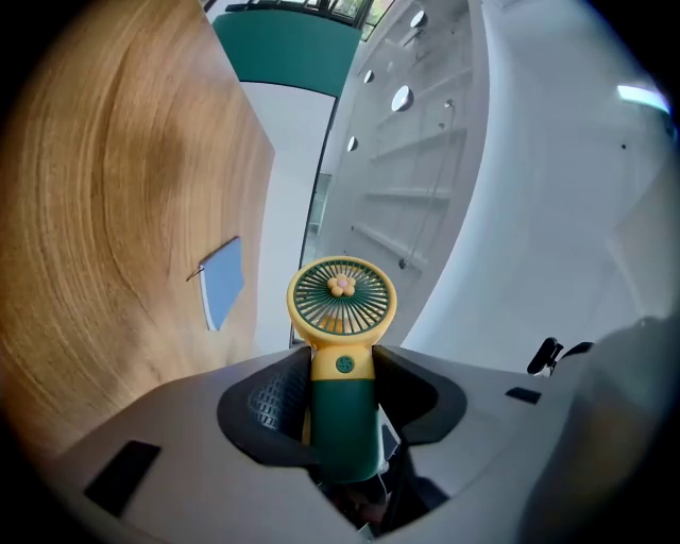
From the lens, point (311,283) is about 105 mm away.
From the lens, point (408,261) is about 3395 mm away.
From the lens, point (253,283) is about 744 mm away.
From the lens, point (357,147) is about 4538 mm away.
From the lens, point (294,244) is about 826 mm away.
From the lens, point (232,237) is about 367 mm away.
